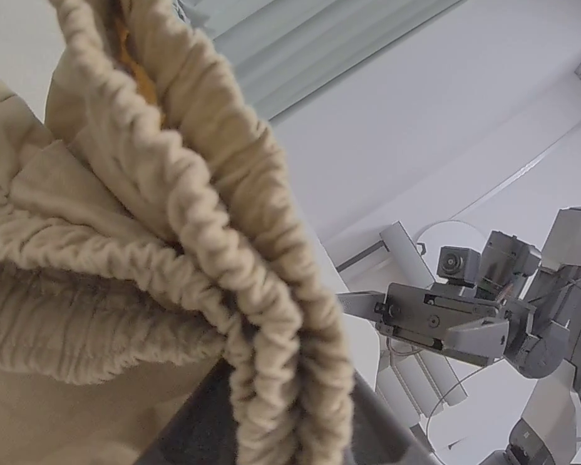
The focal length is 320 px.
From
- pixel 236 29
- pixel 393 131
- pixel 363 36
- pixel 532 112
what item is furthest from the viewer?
pixel 532 112

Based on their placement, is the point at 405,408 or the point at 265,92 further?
the point at 405,408

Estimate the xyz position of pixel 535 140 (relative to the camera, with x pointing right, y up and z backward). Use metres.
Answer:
(2.107, 0.702, -2.310)

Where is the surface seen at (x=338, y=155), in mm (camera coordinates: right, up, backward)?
(319, 503, -2095)

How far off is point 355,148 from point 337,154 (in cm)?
12.7

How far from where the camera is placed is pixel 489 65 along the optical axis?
71.10 inches

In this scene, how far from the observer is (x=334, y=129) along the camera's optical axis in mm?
2076

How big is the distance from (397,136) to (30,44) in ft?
6.78

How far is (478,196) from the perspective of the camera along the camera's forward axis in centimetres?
243.9

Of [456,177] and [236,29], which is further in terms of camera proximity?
[456,177]

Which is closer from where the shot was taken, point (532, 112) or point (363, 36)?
point (363, 36)

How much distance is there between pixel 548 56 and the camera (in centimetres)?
170.0

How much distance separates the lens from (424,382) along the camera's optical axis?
7.297ft

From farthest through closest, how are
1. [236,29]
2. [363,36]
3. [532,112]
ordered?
[532,112]
[363,36]
[236,29]

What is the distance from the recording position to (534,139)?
7.590 ft

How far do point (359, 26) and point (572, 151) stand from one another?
2.20 metres

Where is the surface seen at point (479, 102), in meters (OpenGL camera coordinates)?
(1.265, 0.817, -1.859)

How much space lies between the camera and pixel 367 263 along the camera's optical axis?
2598mm

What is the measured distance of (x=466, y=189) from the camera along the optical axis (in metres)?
2.46

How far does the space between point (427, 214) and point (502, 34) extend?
1.47 m

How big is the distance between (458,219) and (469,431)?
1822mm

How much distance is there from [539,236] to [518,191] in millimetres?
411

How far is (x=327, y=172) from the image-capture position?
6.952 feet
